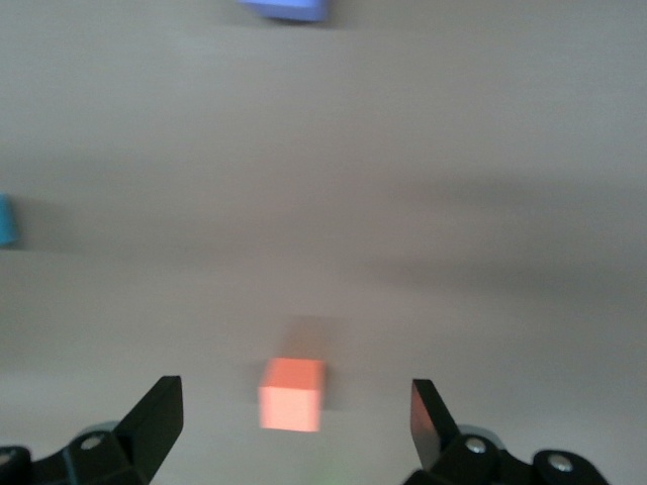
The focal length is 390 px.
> What's the distance from my viewpoint to the spot at pixel (179,201)?
The depth is 0.452 metres.
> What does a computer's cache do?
It keeps recently or often used data close at hand so it can be reached faster.
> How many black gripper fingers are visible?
Two
> Please tell me the depth of the spot at pixel (477,323) as seen from the camera.
It's 0.474 metres away.
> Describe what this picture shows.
An orange block sits on a plain grey surface between two black gripper fingers, with a bluish-purple object and a blue object partly visible at the edges.
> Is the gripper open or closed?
Open
> What's the camera depth reading for the orange block @ (291,394)?
That's 0.462 metres.
